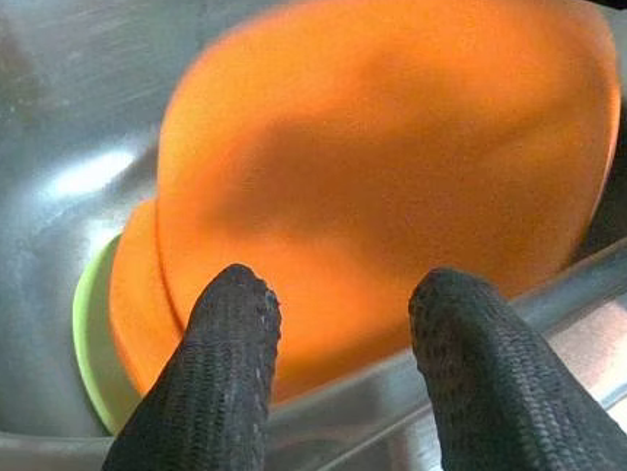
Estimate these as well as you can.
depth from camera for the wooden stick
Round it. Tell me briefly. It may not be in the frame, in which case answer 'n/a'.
n/a
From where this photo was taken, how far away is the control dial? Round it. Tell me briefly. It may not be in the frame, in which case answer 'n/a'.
n/a
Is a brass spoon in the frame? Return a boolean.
false
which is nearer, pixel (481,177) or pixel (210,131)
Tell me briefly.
Between pixel (481,177) and pixel (210,131), the one more in the foreground is pixel (481,177).
